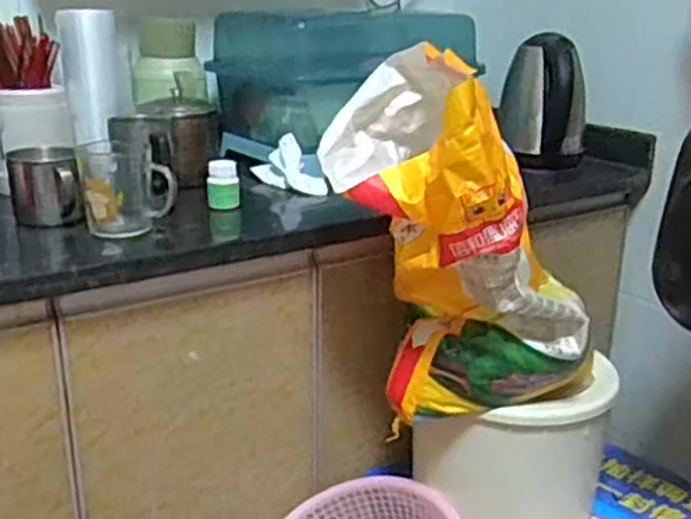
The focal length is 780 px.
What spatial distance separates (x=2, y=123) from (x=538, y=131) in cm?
82.8

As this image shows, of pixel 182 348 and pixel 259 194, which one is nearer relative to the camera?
pixel 182 348

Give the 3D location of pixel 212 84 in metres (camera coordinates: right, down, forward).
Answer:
(-0.239, -0.314, 1.422)

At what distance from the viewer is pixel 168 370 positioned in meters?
1.005

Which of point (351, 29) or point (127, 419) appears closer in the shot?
point (127, 419)

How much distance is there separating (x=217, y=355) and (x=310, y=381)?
0.163m

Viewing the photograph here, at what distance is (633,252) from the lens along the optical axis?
1.482 meters

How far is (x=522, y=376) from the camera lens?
0.962 m

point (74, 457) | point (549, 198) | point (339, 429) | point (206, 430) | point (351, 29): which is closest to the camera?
point (74, 457)

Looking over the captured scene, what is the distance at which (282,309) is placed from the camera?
108.2cm

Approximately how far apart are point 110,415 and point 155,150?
1.106 ft

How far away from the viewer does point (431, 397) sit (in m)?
0.997

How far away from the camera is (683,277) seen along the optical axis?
886 mm

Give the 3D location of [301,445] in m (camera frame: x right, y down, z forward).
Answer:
(-0.065, 0.275, 1.165)

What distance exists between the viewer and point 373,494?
3.788 feet

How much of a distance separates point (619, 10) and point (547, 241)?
1.558 ft

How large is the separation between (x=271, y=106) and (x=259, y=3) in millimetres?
336

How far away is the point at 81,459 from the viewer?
38.21 inches

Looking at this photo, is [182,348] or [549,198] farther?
[549,198]

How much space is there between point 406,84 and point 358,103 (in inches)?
2.84

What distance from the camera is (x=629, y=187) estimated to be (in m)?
1.405

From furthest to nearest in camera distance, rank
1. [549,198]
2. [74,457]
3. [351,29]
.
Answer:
[351,29]
[549,198]
[74,457]

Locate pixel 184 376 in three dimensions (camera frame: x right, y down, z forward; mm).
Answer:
(-206, 150, 1018)
